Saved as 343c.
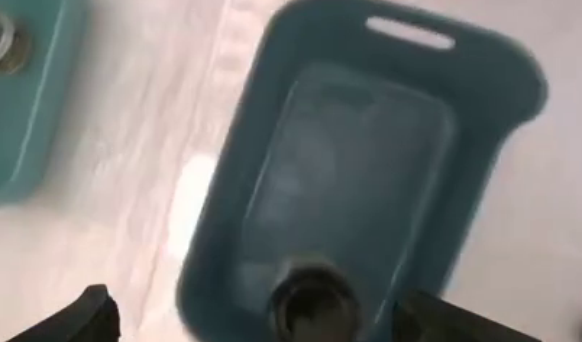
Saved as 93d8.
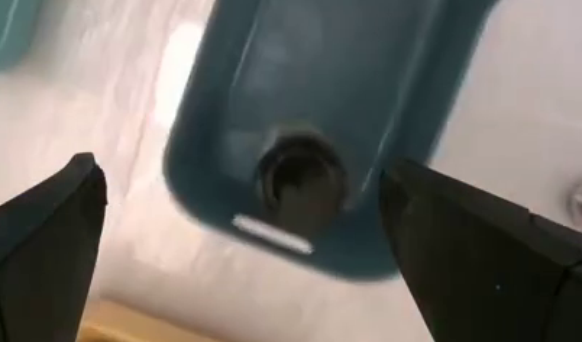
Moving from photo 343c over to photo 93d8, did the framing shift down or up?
down
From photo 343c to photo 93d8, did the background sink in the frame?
no
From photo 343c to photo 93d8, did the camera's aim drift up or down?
down
